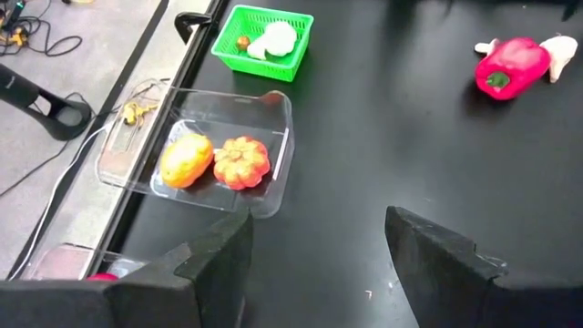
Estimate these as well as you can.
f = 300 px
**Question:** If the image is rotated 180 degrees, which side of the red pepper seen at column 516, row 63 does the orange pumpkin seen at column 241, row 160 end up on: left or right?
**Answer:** right

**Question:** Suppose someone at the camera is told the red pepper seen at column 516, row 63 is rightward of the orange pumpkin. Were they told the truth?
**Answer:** yes

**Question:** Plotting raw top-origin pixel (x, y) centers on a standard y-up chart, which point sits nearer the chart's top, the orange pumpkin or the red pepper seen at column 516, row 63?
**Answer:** the orange pumpkin

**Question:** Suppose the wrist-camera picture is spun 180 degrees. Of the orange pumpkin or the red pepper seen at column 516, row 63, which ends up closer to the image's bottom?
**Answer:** the red pepper

